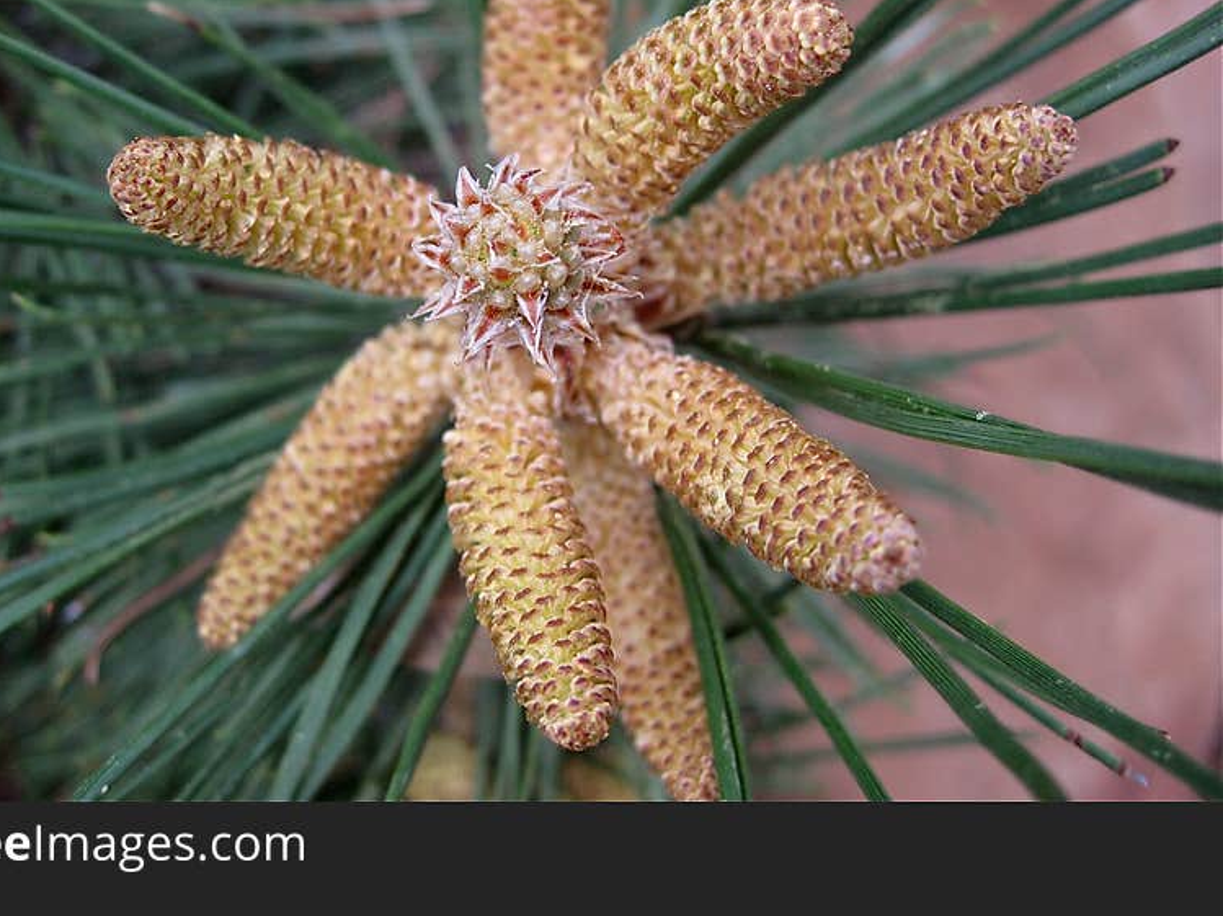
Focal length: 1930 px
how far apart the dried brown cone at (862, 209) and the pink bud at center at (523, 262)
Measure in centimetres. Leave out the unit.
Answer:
2.3
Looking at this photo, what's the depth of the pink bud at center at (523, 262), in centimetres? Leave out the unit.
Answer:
12.1
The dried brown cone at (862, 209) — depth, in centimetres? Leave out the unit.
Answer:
12.6
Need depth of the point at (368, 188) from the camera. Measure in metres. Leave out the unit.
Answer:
0.130
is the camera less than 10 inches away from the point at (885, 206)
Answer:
Yes.
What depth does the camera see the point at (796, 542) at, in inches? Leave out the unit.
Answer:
4.4
